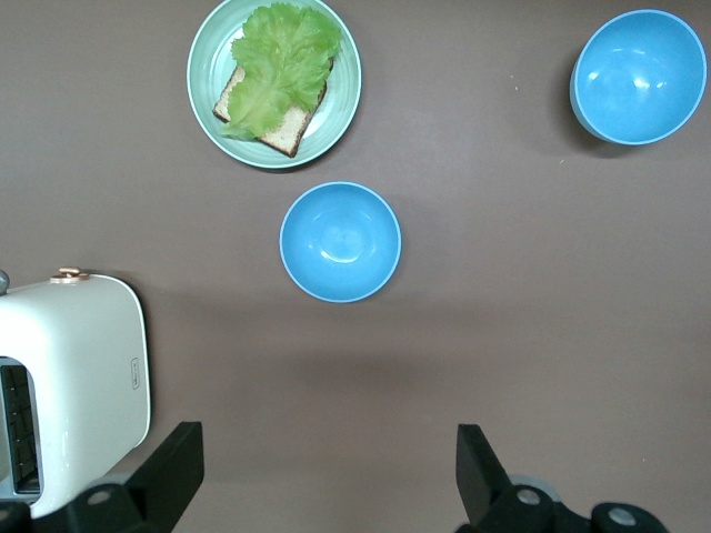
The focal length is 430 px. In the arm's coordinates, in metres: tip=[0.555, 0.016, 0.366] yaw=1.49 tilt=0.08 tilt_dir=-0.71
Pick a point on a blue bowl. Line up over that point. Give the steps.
Blue bowl: pixel (339, 239)
Going straight down, the gripper lands at: (364, 279)
Gap right in the picture ≈ -0.030 m
Gap up in the picture ≈ 0.046 m
Picture right, in the arm's axes = (cos(yaw), sin(yaw)) = (cos(1.49), sin(1.49)) = (0.081, 0.997)
Picture up, in the arm's axes = (-sin(yaw), cos(yaw)) = (-0.997, 0.081)
Move = gap right × picture right + gap up × picture up = -0.030 × (0.081, 0.997) + 0.046 × (-0.997, 0.081) = (-0.048, -0.026) m
Target = tip + move = (0.555, 0.016) + (-0.048, -0.026) = (0.507, -0.010) m
Distance to move = √((-0.048)² + (-0.026)²) = 0.055 m
Lined up already (within 0.02 m)? 0.055 ≥ 0.02, so no
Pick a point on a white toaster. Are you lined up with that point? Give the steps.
White toaster: pixel (74, 410)
Going straight down, the gripper lands at: (364, 279)
Gap right in the picture ≈ -0.278 m
Gap up in the picture ≈ -0.106 m
Picture right, in the arm's axes = (cos(yaw), sin(yaw)) = (cos(1.49), sin(1.49)) = (0.081, 0.997)
Picture up, in the arm's axes = (-sin(yaw), cos(yaw)) = (-0.997, 0.081)
Move = gap right × picture right + gap up × picture up = -0.278 × (0.081, 0.997) + (-0.106) × (-0.997, 0.081) = (0.083, -0.286) m
Target = tip + move = (0.555, 0.016) + (0.083, -0.286) = (0.638, -0.270) m
Distance to move = √(0.083² + (-0.286)²) = 0.298 m
Lined up (within 0.02 m)? 0.298 ≥ 0.02, so no
